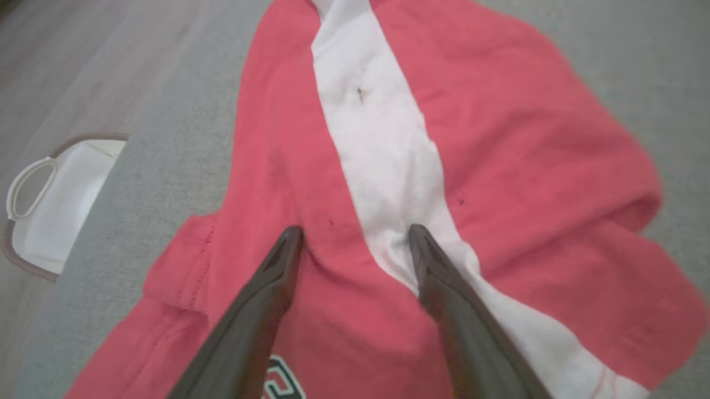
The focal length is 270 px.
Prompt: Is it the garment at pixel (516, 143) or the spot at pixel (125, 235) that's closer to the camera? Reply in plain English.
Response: Going with the garment at pixel (516, 143).

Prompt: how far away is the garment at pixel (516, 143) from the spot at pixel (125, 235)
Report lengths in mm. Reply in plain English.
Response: I get 201 mm.

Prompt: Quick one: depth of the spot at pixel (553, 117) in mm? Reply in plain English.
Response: It's 103 mm away.

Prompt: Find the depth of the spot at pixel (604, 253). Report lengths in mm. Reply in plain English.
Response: Around 88 mm.

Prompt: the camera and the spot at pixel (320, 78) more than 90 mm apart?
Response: yes

